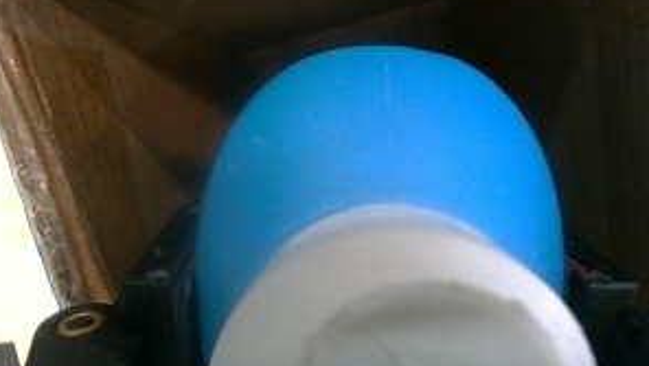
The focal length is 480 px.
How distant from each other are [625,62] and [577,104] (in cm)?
1.7

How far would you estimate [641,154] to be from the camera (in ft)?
0.264

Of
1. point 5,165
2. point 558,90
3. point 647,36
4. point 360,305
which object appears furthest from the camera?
point 5,165

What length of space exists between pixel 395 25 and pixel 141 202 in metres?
0.161

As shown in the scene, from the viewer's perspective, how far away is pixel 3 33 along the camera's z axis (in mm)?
67

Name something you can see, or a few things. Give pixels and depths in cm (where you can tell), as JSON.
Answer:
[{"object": "white cap", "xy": [404, 364], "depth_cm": 5.3}, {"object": "blue rounded bottle", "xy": [382, 176]}]

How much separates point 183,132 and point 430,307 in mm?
82

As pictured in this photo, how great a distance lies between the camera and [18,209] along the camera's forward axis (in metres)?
0.265

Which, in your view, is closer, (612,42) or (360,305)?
(360,305)

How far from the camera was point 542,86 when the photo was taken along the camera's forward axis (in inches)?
4.34

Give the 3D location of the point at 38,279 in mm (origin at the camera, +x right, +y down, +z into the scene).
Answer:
(-168, 57, 271)

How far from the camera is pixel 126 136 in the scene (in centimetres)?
9.6

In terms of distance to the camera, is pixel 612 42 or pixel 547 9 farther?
pixel 547 9

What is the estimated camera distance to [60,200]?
0.239ft

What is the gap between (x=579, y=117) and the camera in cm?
9.8

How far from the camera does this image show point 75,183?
7.7cm

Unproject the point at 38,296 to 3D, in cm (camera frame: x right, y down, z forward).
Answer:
(-17.0, 6.8, 27.3)
